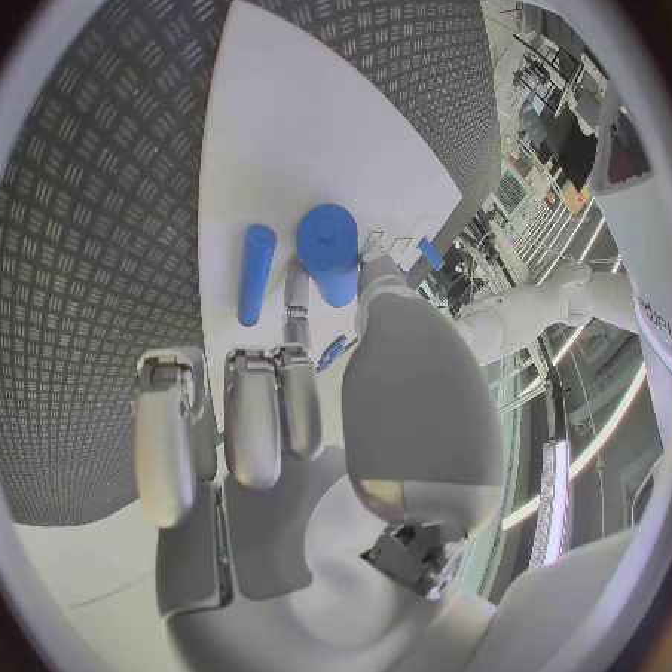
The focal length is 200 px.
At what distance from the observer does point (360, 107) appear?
7.9 centimetres

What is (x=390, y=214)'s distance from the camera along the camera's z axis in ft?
0.573

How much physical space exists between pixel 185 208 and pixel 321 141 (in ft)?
0.233

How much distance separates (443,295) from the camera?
159.6 cm

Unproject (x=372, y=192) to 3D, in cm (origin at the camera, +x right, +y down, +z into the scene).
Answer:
(2.9, -8.7, 13.6)

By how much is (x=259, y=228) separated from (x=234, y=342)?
9.7 cm

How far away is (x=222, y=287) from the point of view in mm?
110

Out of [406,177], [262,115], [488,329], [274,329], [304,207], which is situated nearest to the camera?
[262,115]

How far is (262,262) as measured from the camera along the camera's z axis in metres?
0.095

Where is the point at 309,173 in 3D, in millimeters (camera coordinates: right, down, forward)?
(-13, -70, 93)

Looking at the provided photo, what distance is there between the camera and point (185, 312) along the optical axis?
0.103 metres

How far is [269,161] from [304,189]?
2.7cm

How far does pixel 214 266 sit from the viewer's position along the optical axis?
96 millimetres

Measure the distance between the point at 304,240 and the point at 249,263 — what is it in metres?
0.036

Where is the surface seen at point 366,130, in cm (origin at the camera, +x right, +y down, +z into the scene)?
(1.9, -9.6, 9.2)

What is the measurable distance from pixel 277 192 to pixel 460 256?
1.736 m

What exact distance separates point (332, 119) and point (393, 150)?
6.1 centimetres

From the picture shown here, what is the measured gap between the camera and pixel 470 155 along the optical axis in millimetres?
194

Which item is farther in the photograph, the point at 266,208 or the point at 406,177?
the point at 406,177

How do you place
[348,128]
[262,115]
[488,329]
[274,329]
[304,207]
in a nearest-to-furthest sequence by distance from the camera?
[262,115] → [348,128] → [304,207] → [274,329] → [488,329]

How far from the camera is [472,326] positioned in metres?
0.367

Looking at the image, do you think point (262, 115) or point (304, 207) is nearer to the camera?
point (262, 115)
